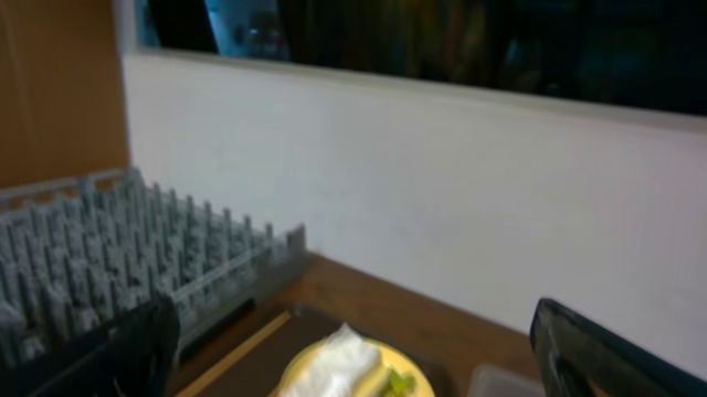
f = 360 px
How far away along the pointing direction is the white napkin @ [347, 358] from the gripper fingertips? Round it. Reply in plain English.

0.27 m.

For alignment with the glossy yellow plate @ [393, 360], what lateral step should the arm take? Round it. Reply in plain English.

That's 0.06 m to the right.

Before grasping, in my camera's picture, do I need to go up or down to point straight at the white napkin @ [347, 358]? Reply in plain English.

I'd say down.

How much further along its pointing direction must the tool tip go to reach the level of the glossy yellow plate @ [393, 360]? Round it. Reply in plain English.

I'd say 0.28 m.

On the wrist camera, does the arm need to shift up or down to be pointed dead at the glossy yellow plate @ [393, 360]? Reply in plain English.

Down, as the camera sees it.

